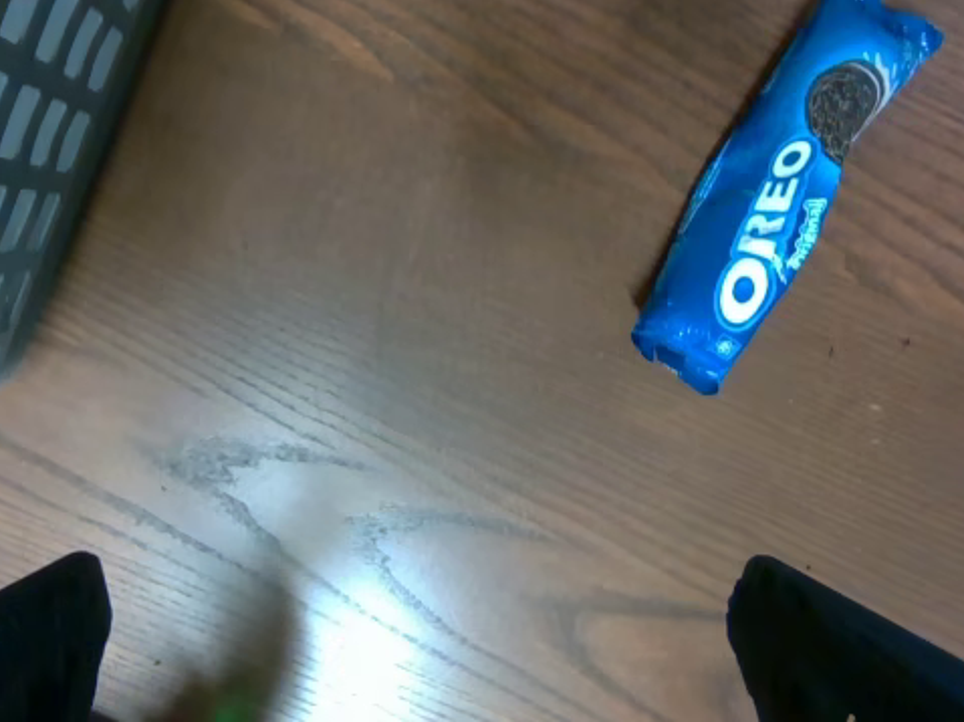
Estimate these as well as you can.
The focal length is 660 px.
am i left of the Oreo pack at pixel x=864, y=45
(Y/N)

Y

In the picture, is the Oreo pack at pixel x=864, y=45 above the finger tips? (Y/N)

Y

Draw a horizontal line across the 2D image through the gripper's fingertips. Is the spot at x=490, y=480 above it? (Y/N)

Y

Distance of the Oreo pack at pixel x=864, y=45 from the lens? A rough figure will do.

28 centimeters

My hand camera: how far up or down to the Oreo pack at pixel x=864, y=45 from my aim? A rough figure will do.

Up 7 centimeters

